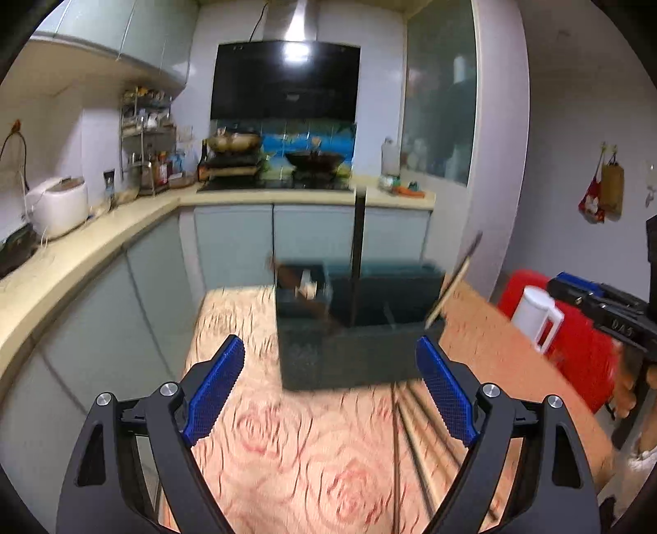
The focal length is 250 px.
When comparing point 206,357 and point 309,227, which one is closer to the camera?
point 206,357

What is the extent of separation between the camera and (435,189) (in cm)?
110.9

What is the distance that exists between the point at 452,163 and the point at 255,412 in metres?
1.15

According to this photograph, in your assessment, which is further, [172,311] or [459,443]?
[172,311]

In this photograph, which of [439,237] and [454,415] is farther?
[439,237]

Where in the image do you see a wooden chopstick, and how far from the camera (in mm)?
(452,284), 308 mm

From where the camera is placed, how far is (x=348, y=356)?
0.29m

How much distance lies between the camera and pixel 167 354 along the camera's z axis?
0.85 meters

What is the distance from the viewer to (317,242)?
1.15m

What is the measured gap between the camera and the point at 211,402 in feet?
0.25

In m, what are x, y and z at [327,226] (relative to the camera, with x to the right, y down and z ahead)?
(0.000, -0.207, 1.118)

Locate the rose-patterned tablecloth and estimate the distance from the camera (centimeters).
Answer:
[288, 452], 23.6 centimeters

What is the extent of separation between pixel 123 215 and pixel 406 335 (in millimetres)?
1013

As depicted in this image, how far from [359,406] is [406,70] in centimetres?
183.4

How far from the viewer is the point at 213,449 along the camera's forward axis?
0.22 meters

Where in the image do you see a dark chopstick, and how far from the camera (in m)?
(356, 255), 0.225 m

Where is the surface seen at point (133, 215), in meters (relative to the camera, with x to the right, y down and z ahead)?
(-0.704, -0.208, 0.699)

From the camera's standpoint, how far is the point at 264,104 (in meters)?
1.18

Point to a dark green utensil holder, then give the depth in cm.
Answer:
[353, 337], 27.4 cm

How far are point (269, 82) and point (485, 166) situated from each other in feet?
3.93

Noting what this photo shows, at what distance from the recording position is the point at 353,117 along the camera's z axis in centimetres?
128.5
